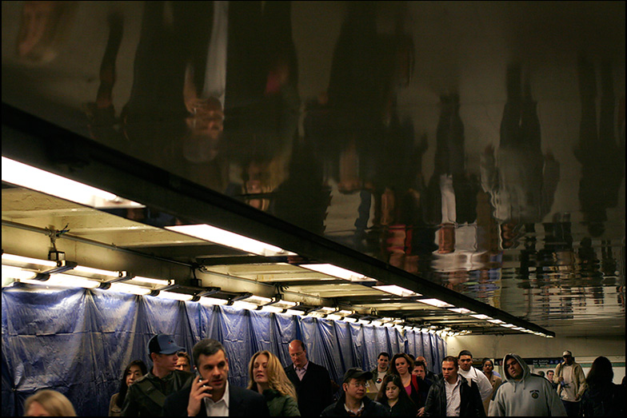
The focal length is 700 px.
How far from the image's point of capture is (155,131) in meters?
3.22

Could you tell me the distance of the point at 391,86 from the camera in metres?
2.74

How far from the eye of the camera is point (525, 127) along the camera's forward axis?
10.7ft

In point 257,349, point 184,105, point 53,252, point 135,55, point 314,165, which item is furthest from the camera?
point 257,349

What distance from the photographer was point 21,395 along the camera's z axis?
5.90 meters

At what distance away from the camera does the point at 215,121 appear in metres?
3.12

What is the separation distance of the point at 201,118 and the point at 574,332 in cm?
2899

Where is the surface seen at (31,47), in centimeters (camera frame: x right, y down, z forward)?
(-95, -54, 234)

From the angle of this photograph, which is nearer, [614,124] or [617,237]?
[614,124]

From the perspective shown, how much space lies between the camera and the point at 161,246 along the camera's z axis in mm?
7395

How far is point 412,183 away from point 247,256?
11.9ft

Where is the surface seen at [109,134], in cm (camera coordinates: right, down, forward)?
(-94, -34, 321)

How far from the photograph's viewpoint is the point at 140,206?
13.3 feet

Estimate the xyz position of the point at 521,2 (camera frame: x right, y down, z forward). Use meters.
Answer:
(0.63, -0.63, 2.13)

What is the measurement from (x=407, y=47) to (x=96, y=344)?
5.63m

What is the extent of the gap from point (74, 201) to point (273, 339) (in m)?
7.91

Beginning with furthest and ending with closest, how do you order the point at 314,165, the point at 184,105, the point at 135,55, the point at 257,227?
the point at 257,227, the point at 314,165, the point at 184,105, the point at 135,55

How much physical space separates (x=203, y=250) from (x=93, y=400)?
1.88 m

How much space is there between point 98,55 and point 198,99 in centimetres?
51

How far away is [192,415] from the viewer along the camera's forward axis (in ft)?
12.5

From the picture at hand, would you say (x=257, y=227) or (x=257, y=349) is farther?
(x=257, y=349)

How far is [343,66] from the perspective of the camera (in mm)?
2572

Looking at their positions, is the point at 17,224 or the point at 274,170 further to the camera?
the point at 17,224
